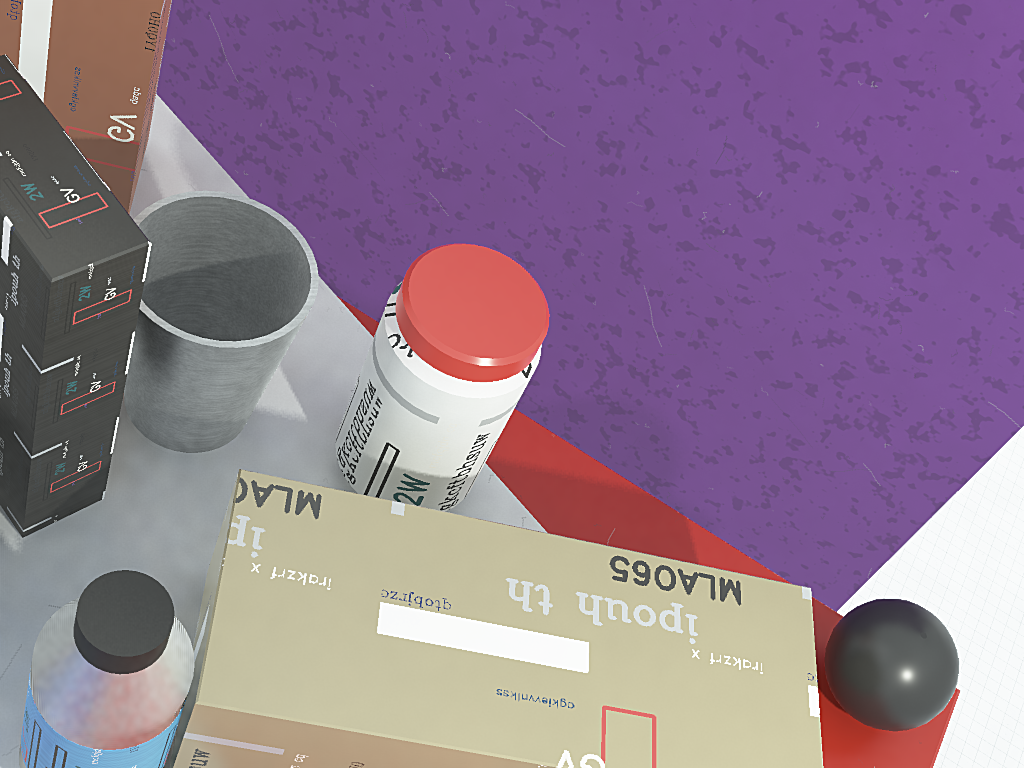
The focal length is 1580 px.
Q: whats closer to the camera the bottle at column 108, row 678 or the cup at column 218, row 295
Reply in plain English.
A: The bottle is nearer the lens.
Q: Would the surface at column 447, row 562 be more than 90 cm from the camera in this shot?
A: no
Q: How much distance separates the camera from the ball at column 891, row 664, in cm? Reply in plain English.
A: Approximately 65.8 cm.
Q: Estimate, in the real 3D scene, the distance from the surface at column 683, row 556 to the jar at column 442, row 376. Measure in cm. Reply in plain English.
A: My estimate is 17.5 cm.
Q: which one is more distant the surface at column 683, row 556 or the jar at column 442, row 376
Reply in plain English.
A: My answer is the surface at column 683, row 556.
